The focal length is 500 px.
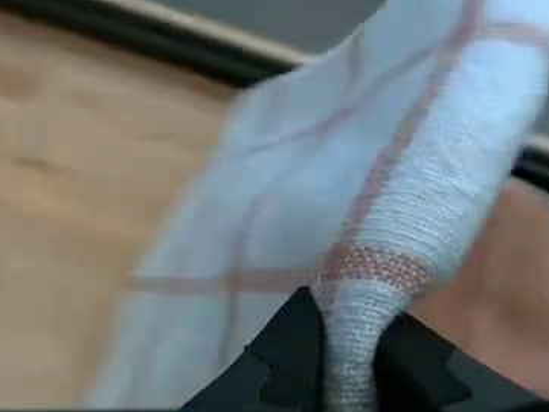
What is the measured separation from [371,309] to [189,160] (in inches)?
9.30

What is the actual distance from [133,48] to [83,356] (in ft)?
0.631

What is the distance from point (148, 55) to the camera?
1.068 ft

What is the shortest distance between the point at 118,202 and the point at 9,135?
7.6 centimetres

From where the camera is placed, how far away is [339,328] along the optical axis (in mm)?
85

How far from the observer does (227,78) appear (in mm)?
325

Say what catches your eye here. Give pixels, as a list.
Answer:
- towel (383, 164)

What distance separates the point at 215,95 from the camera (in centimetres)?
32.3

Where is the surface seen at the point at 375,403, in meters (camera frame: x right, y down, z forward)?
(0.017, 0.032, 0.079)

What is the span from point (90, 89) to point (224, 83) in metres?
0.083

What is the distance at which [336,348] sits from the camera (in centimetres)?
8.3

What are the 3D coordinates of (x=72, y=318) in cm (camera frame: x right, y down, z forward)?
(-11.1, 6.2, 27.2)

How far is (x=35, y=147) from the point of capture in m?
0.299

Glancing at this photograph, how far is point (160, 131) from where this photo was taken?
0.311m

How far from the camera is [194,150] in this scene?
310mm
